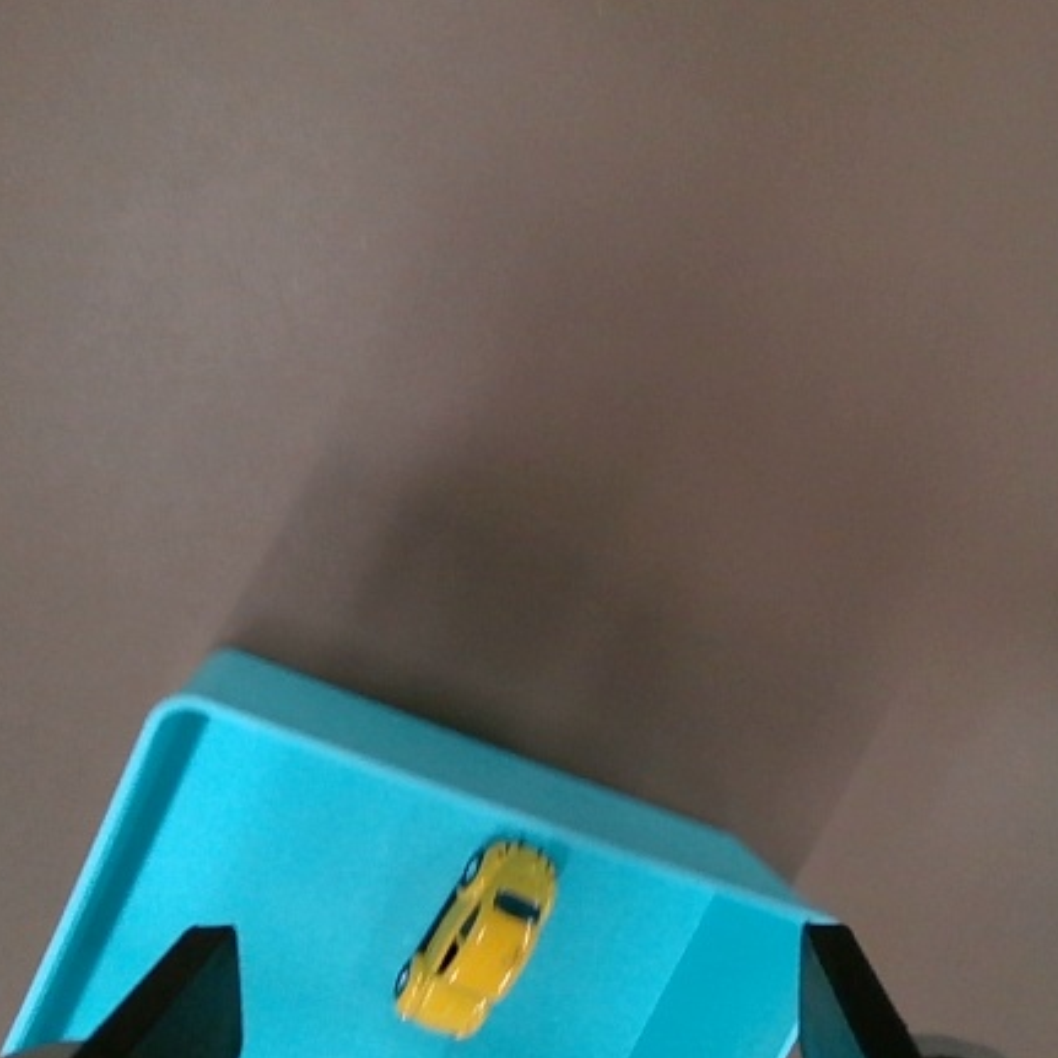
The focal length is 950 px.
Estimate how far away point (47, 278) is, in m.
0.384
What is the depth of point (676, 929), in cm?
52.6
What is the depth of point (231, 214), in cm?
39.6
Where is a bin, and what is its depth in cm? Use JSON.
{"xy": [759, 1027], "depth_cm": 46.0}
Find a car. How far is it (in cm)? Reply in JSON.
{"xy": [479, 936], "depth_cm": 46.3}
